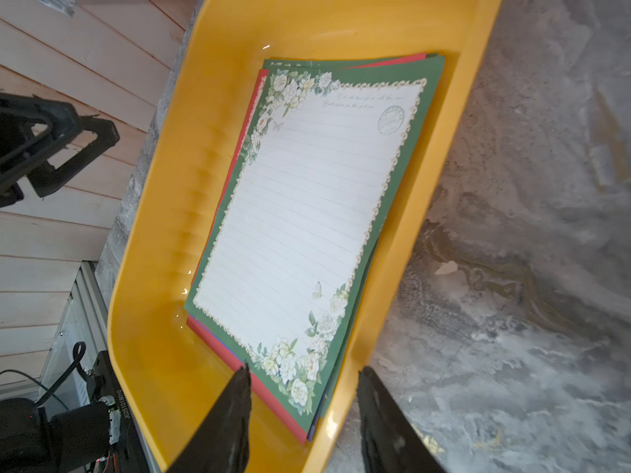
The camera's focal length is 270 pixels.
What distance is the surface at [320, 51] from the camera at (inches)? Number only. 8.9
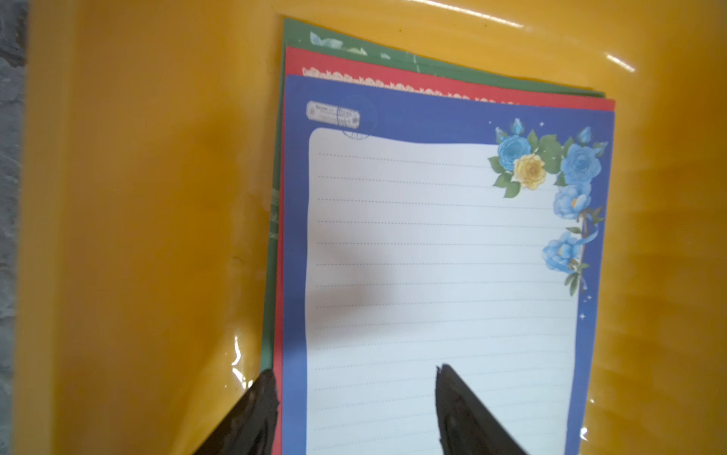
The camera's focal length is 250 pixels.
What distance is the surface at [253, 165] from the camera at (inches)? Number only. 4.3
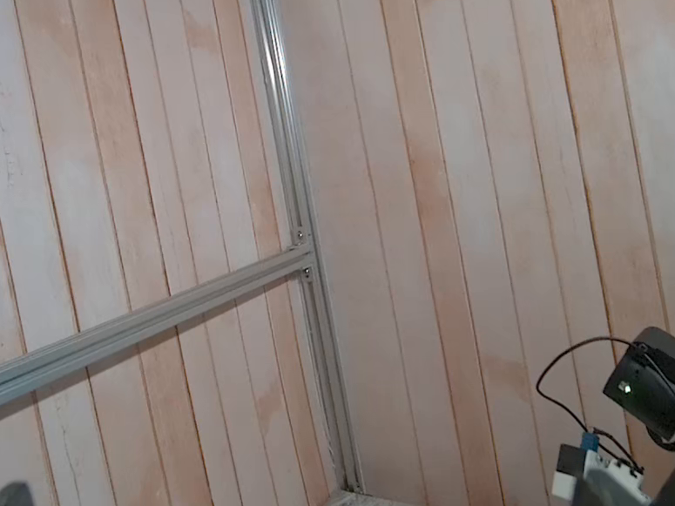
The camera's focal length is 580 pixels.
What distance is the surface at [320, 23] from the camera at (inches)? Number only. 35.4
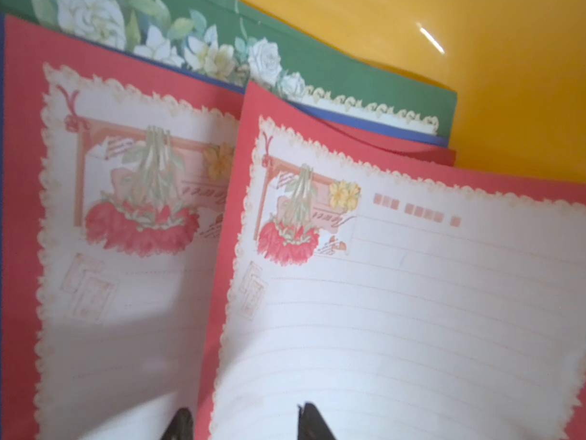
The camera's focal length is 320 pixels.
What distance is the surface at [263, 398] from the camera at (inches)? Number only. 4.7
